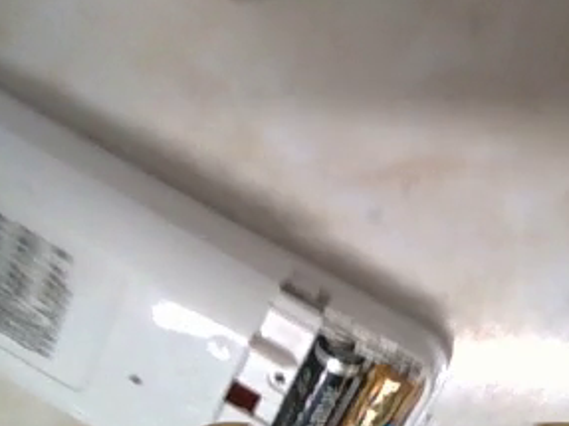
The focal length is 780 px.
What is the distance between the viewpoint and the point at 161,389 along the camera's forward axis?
160 mm

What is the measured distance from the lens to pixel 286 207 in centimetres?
15.9

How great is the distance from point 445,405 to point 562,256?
0.041m

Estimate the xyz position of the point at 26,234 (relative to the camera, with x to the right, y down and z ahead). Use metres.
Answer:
(-0.050, 0.004, 0.160)

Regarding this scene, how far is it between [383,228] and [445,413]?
41 millimetres

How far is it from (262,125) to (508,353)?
6.6 centimetres

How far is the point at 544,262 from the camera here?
0.472ft

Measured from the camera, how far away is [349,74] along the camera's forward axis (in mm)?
146

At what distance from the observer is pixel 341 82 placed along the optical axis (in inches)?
5.80

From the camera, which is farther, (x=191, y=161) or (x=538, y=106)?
(x=191, y=161)

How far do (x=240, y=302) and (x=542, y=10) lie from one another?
3.03 inches

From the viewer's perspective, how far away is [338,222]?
15.6cm

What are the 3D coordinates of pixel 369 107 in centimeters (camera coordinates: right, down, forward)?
(1.6, -2.0, 14.7)

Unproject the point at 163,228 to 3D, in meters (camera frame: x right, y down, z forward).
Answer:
(-0.022, 0.003, 0.152)

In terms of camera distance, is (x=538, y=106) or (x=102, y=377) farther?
(x=102, y=377)

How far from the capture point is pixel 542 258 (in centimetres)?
14.4

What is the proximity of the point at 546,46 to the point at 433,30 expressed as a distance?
2.1cm

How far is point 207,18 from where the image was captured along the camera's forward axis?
0.153 meters

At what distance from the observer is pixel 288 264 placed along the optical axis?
158 mm

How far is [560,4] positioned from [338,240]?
62mm
